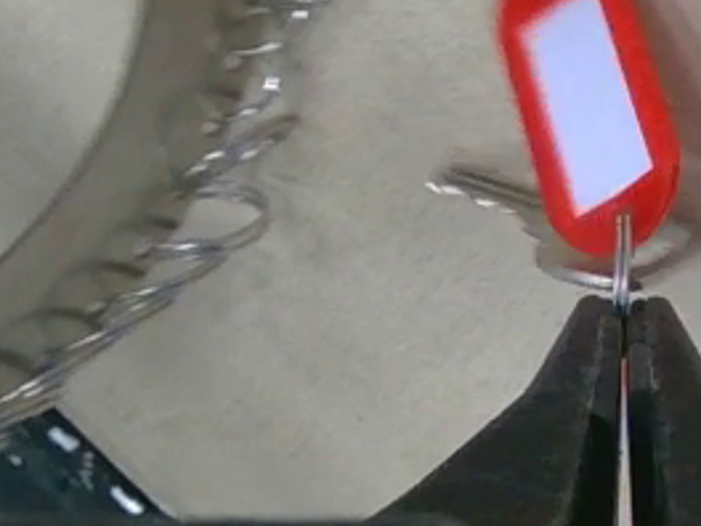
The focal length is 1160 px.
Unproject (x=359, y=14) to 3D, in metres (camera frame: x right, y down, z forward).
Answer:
(0.002, -0.040, 0.189)

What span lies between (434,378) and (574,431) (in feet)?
0.38

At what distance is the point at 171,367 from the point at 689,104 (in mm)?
137

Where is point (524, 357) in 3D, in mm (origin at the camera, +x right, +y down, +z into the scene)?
(30, 16, 197)

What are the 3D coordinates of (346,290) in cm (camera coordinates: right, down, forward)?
(0.0, 0.5, 21.7)

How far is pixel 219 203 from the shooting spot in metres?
0.22

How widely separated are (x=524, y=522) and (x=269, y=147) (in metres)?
0.14

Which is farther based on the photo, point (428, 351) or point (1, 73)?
point (1, 73)

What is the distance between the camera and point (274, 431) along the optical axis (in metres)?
0.25

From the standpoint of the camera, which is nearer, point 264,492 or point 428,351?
point 428,351

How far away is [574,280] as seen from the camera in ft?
0.59

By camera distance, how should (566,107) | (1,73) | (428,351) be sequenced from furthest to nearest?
(1,73), (428,351), (566,107)

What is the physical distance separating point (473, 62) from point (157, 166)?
0.05m

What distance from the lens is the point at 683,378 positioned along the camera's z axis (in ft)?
0.35

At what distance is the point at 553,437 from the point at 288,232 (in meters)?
0.13

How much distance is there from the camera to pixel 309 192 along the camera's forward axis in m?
0.21

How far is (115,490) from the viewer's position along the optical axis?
11.23 inches

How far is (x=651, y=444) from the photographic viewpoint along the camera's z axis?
0.09 m

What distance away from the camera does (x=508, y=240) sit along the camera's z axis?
0.621ft

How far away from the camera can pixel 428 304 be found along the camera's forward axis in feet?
0.68

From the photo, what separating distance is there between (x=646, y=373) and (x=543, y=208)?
75 millimetres

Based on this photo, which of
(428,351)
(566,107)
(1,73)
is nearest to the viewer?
(566,107)
